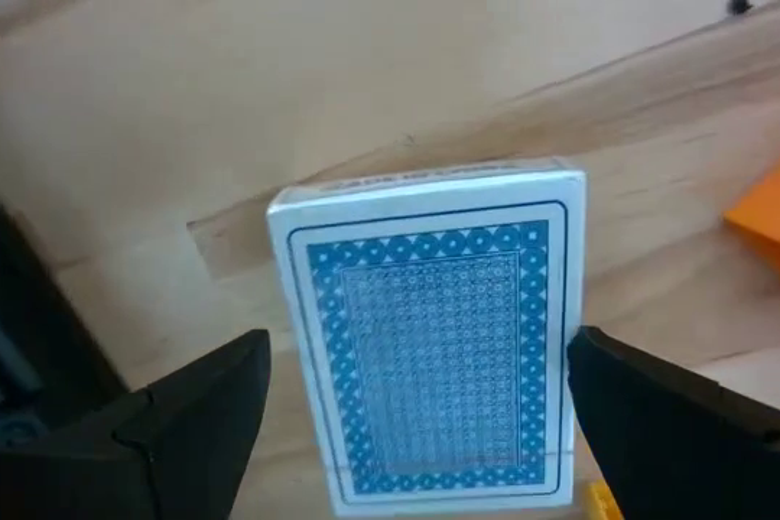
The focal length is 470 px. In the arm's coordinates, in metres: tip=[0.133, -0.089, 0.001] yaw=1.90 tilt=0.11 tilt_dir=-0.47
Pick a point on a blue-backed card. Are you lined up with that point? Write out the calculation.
Blue-backed card: at (432, 340)
Going straight down, the gripper lands at: (418, 346)
Gap right in the picture ~ 0.003 m
Gap up in the picture ~ 0.002 m
Picture right, in the arm's axes = (cos(yaw), sin(yaw)) = (cos(1.90), sin(1.90)) = (-0.323, 0.946)
Picture up, in the arm's axes = (-sin(yaw), cos(yaw)) = (-0.946, -0.323)
Move = gap right * picture right + gap up * picture up = 0.003 * (-0.323, 0.946) + 0.002 * (-0.946, -0.323) = (-0.003, 0.002) m
Goal = tip + move = (0.133, -0.089) + (-0.003, 0.002) = (0.130, -0.087) m
Distance to move = sqrt((-0.003)**2 + 0.002**2) = 0.004 m
Lined up (within 0.02 m)? 0.004 < 0.02, so yes
